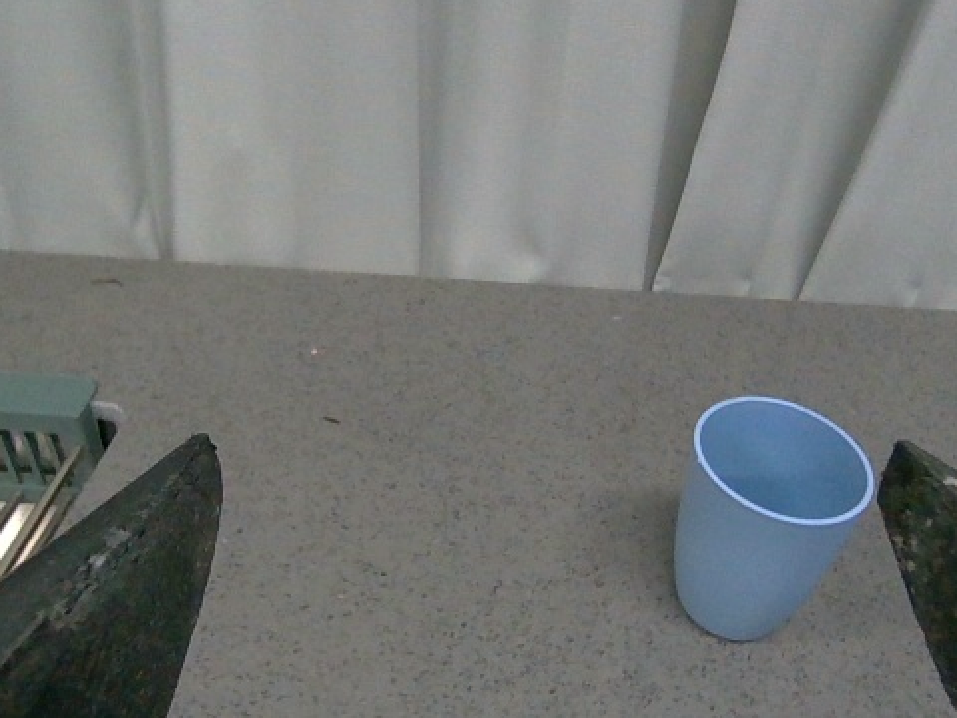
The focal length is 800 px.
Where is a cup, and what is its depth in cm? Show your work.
Position in the image: (778, 487)
Edge pixels: (689, 615), (814, 411)
Apparent size = sqrt((814 - 689)^2 + (615 - 411)^2) = 239 px
Physical size ≈ 11.8 cm
Distance = focal length * physical size / apparent size = 800 * 11.8 / 239 = 39.5 cm
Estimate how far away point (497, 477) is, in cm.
47.8
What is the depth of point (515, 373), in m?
0.566
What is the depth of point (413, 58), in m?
0.567
